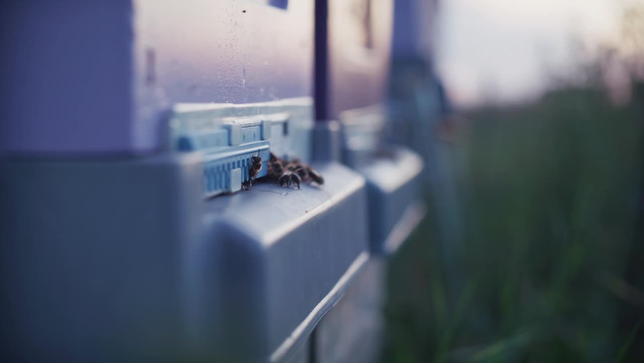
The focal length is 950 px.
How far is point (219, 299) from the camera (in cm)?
56.5
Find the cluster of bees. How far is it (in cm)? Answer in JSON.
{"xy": [282, 172], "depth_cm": 70.2}
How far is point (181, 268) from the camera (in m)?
0.53
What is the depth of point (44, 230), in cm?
53.2
